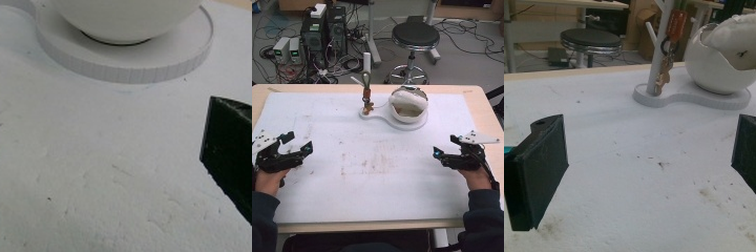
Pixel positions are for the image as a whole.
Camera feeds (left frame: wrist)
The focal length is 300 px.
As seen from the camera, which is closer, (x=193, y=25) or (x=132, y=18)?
(x=132, y=18)

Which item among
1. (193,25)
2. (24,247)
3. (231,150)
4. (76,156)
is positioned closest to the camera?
(231,150)

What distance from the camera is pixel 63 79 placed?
24.0cm

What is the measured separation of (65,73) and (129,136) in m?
0.081

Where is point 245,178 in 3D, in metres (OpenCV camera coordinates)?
(0.035, 0.016, 0.096)

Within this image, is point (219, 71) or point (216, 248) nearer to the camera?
point (216, 248)

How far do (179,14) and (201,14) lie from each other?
9.0cm

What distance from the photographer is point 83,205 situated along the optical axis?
0.553ft

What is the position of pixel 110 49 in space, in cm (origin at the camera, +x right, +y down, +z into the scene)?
(-1.4, -6.4, 25.4)

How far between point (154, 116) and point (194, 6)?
3.51 inches

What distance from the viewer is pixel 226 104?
0.106 metres

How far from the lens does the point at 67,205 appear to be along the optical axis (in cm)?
16.7

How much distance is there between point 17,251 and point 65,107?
0.108 m

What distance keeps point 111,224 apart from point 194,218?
0.047 m

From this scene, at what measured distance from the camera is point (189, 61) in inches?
10.22

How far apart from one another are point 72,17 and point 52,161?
0.117m

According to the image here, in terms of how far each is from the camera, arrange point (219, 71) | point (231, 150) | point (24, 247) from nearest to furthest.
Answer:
1. point (231, 150)
2. point (24, 247)
3. point (219, 71)

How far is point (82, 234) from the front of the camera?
0.157m

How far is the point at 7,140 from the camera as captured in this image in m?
0.191

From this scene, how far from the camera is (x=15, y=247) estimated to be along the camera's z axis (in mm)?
146

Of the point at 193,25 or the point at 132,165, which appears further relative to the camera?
the point at 193,25

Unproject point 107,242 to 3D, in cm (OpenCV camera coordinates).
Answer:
(-1.0, 6.1, 15.6)

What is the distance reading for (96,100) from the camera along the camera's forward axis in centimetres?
22.9
